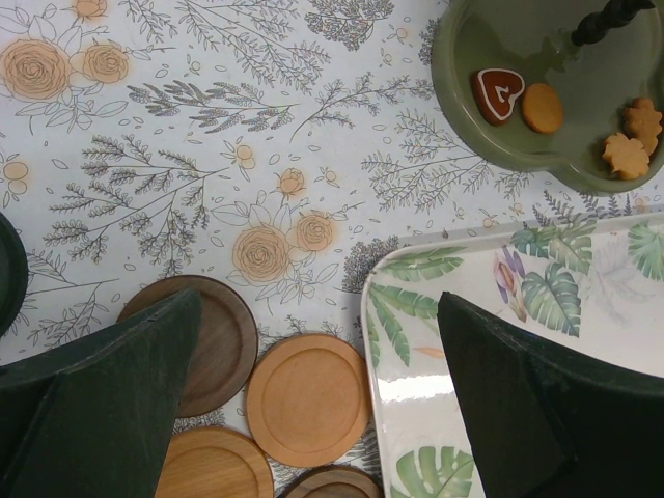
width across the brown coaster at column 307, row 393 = 0.09 metres
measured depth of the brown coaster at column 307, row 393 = 0.28 metres
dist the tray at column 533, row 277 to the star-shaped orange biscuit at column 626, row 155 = 0.14 metres
